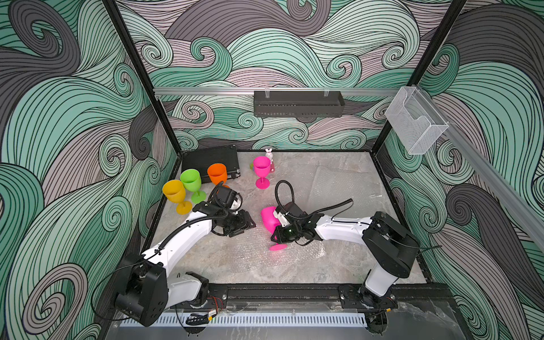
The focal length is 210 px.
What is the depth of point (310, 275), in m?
0.80
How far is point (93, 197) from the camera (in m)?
0.67
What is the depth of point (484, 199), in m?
0.65
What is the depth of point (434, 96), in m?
0.84
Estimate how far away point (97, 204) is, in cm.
68.7
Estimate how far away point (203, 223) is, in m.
0.55
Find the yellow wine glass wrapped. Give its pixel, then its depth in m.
(174, 190), 0.861 m
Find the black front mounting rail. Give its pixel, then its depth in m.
(436, 293), 0.744 m
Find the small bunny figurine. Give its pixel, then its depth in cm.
(268, 153), 112.0 cm
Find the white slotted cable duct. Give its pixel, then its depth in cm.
(222, 320), 70.7 cm
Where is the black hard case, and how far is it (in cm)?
(196, 159), 126.2 cm
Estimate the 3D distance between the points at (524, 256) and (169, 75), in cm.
135.6
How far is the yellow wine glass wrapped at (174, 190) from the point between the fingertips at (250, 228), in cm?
35.5
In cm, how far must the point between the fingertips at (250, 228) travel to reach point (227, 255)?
15.8
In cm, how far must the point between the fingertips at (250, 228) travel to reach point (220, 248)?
17.0
